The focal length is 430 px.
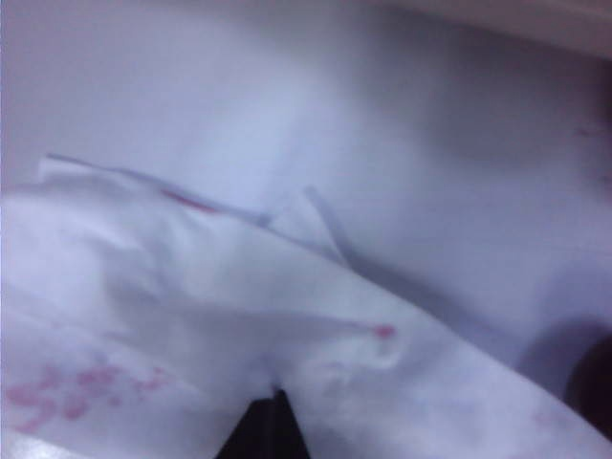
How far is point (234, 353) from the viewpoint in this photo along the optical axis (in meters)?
0.103

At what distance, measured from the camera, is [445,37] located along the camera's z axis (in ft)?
0.319

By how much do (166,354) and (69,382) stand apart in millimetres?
27

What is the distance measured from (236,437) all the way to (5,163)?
79 mm

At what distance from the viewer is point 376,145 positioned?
0.323 feet

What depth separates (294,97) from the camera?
97 mm

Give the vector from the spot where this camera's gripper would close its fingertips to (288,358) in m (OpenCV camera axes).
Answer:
(0.004, -0.007, 0.005)

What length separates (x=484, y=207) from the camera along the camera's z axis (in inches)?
3.92

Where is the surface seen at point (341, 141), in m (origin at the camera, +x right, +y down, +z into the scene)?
(0.007, -0.020, 0.098)

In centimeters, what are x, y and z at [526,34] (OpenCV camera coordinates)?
(4.8, -4.3, 9.7)

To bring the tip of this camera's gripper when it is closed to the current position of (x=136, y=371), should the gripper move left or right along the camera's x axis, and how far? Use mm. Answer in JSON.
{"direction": "left", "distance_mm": 34}

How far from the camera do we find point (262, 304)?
10.4 cm

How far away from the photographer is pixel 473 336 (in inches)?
4.05

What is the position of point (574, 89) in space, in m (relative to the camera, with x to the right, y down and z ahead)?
(0.059, -0.031, 0.098)

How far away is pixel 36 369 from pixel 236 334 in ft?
0.169

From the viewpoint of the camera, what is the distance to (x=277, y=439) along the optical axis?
3.19 inches

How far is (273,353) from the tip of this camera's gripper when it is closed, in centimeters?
1.0

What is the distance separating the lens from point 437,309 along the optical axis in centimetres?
10.2

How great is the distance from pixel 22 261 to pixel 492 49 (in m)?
0.121

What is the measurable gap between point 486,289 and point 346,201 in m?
0.039

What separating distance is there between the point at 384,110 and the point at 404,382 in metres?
0.061
